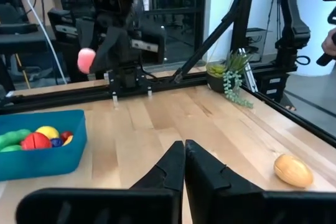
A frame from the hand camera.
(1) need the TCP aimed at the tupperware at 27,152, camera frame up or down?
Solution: Down.
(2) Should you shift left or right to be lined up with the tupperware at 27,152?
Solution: Left.
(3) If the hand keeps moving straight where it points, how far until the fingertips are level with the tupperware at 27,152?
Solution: 18.0 centimetres.
